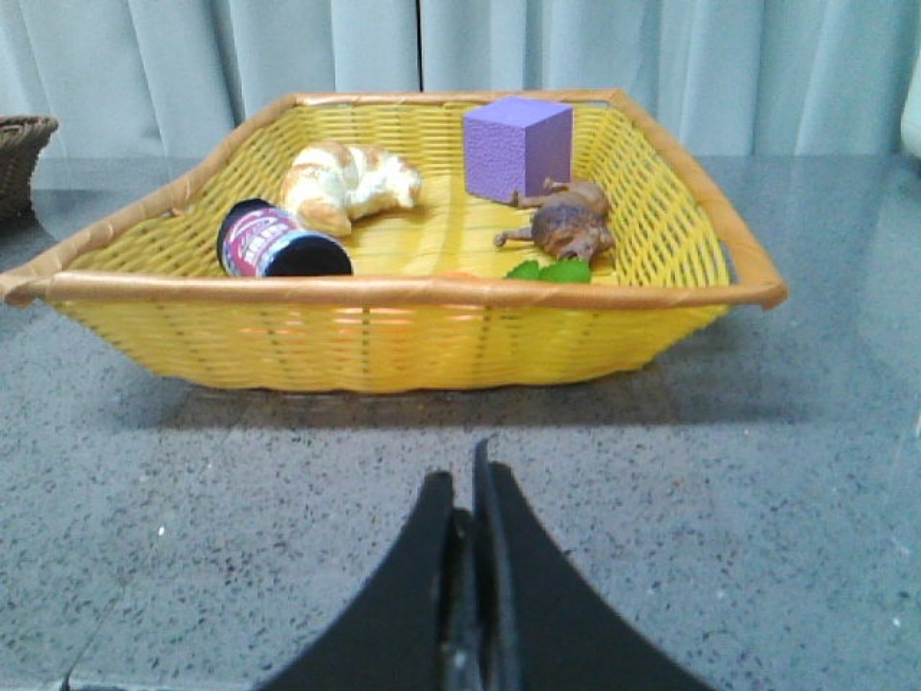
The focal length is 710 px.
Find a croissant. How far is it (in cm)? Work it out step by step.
Location: (337, 183)
Edge pixels: (283, 182), (417, 197)
Apparent span = √((417 - 283)² + (197 - 182)²) = 135 px
Real span ≈ 9.2 cm
Distance = focal length × real span / apparent span = 710 × 9.2 / 135 = 48.4 cm
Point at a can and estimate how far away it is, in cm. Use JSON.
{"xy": [264, 241], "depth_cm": 35.0}
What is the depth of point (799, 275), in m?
0.428
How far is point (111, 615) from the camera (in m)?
0.208
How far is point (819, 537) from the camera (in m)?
0.229
